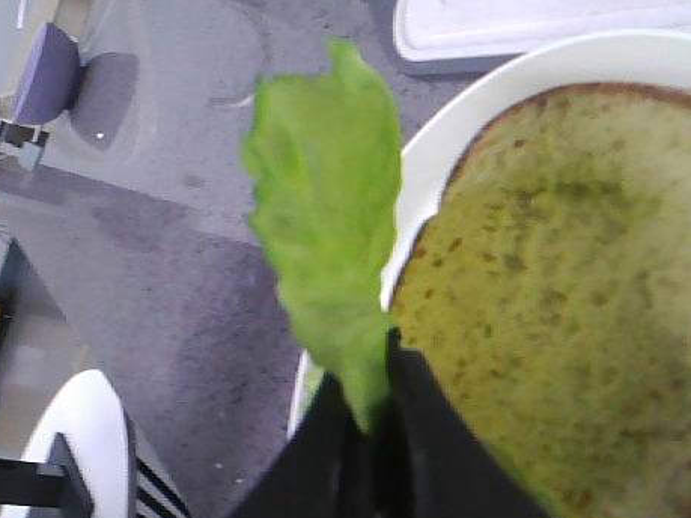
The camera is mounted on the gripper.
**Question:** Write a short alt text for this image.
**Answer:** Gripper holding a green leaf by a plate

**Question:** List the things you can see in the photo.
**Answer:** green leaf, dark gripper, white plate, round browned flat item, grey surface

**Question:** Tell me the distance between the camera and point (684,386).
**Answer:** about 13.3 cm

**Question:** Checking: how far is point (684,127) from my camera right now?
**Answer:** about 14.6 cm

**Question:** Who's closer to the camera, the leaf near (322,198) or point (607,347)?
**Answer:** the leaf near (322,198)

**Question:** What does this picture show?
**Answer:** A dark gripper holds a bright green, ruffled leaf beside a white plate with a round, browned, flatbread-like item on a grey surface.

